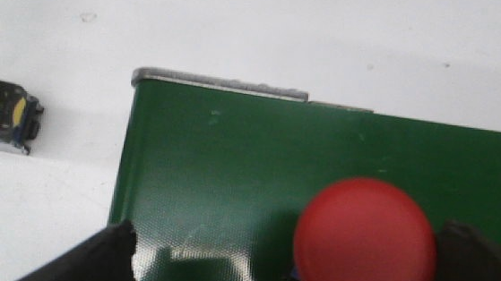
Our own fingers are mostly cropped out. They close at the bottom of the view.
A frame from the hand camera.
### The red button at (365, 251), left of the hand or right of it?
Pretty sure it's right.

